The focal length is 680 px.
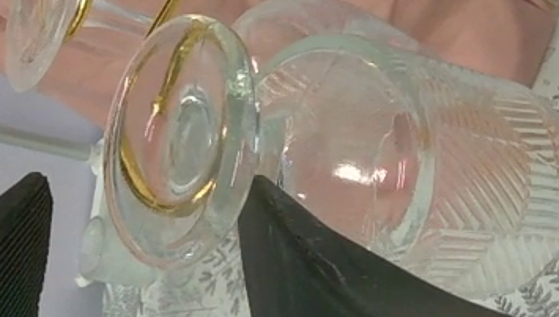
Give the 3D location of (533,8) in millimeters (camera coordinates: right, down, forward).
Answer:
(155, -94, 453)

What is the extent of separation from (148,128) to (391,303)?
9.4 centimetres

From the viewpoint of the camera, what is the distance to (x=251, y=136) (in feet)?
0.467

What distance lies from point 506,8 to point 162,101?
1.110ft

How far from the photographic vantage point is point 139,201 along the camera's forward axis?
161 mm

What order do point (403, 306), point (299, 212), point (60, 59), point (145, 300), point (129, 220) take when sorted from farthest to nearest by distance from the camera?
point (145, 300), point (60, 59), point (129, 220), point (299, 212), point (403, 306)

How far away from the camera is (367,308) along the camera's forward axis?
8.0 cm

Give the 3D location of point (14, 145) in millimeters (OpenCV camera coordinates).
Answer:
(-369, -16, 907)

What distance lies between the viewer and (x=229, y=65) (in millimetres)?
141

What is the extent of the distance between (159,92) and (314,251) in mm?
74

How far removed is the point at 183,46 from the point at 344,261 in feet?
0.243

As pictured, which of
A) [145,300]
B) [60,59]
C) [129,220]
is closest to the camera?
[129,220]

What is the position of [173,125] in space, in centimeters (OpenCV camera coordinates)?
(-2.5, -0.8, 15.7)

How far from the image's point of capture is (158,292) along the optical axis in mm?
805

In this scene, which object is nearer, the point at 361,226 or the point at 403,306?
the point at 403,306

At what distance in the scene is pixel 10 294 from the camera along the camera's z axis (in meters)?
0.103

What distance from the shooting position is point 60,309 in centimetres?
92.6

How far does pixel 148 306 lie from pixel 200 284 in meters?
0.114

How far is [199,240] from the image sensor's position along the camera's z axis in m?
0.150

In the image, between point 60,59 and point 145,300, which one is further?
point 145,300

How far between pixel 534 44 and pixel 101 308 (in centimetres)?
69.0

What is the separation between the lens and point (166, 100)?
15.9cm
